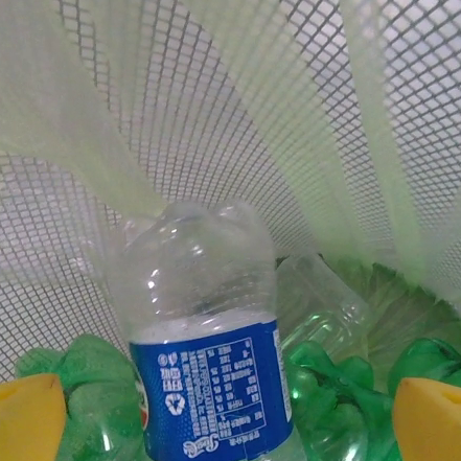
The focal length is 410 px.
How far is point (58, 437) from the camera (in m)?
0.09
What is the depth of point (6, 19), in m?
0.08
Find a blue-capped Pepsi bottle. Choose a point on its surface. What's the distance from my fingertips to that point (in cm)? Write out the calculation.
Where the fingertips would meet: pixel (229, 398), depth ≈ 9.3 cm
Blue-capped Pepsi bottle: pixel (192, 283), depth ≈ 14.2 cm
Forward = object depth - fingertip depth = 14.2 - 9.3 = 4.9 cm
Right of the fingertips ≈ -1.2 cm
Down from the fingertips ≈ -2.1 cm
Total distance = √(forward² + right² + down²) = √(4.9² + (-1.2)² + (-2.1)²) = 5.5 cm
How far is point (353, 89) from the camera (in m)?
0.09
